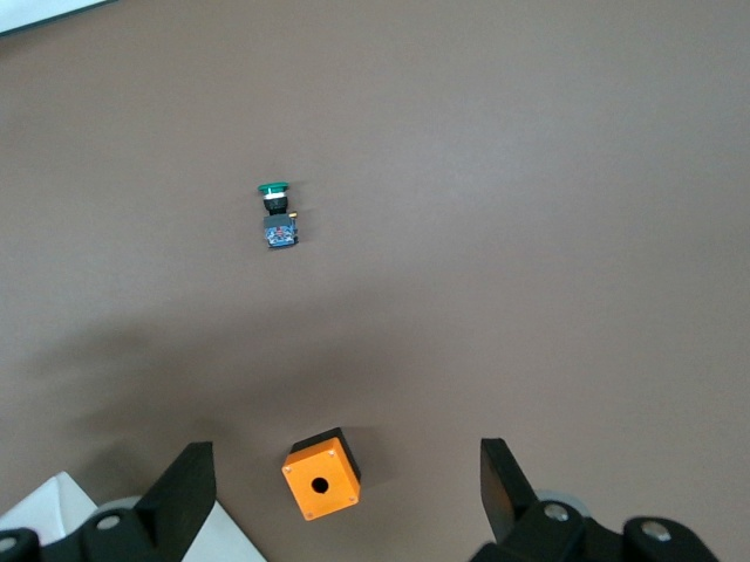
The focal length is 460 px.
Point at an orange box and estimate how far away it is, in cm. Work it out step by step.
Location: (319, 472)
Opposite edges: (308, 440), (336, 510)
Span in the image = sqrt((336 - 308)^2 + (510 - 440)^2) = 75 px
True span: about 9.4 cm
Depth = focal length * true span / span in the image = 460 * 9.4 / 75 = 57.7 cm
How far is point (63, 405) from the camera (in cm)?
62.8
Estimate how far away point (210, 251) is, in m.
0.591
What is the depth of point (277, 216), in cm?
55.3
